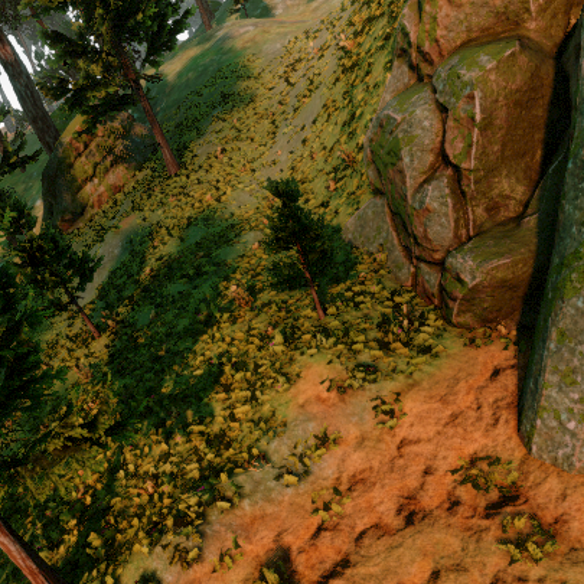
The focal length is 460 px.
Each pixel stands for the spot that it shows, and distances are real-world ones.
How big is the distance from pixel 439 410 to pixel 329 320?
353 centimetres

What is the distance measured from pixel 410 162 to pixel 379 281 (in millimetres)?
3137

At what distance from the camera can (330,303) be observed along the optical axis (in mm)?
12341

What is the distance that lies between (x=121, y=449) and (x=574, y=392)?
9.94 metres

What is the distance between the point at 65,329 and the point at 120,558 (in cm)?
1690

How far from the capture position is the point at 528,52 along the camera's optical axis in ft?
33.5

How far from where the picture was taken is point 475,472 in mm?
8188

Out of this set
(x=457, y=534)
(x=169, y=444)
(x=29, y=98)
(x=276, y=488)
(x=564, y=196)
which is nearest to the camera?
(x=457, y=534)

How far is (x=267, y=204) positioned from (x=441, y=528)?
53.7 feet

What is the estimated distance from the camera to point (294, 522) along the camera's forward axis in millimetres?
8501

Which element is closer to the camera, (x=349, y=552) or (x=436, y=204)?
(x=349, y=552)

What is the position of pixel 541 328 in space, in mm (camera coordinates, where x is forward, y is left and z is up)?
(8376, -4194, -668)

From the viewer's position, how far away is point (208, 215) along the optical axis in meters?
21.6

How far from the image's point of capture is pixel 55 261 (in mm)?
17239

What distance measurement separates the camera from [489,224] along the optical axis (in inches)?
424

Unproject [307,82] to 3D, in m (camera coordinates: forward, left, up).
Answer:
(25.73, -0.66, 10.85)

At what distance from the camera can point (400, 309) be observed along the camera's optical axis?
1182cm

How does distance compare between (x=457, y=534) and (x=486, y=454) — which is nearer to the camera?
(x=457, y=534)

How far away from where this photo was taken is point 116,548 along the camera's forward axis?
917 cm

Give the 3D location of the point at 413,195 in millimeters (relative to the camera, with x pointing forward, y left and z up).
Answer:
(11590, -2787, 2214)

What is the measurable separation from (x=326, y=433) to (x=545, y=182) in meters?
6.73

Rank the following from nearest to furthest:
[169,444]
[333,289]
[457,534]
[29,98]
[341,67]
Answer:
[457,534], [169,444], [333,289], [341,67], [29,98]

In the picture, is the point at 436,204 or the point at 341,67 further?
the point at 341,67
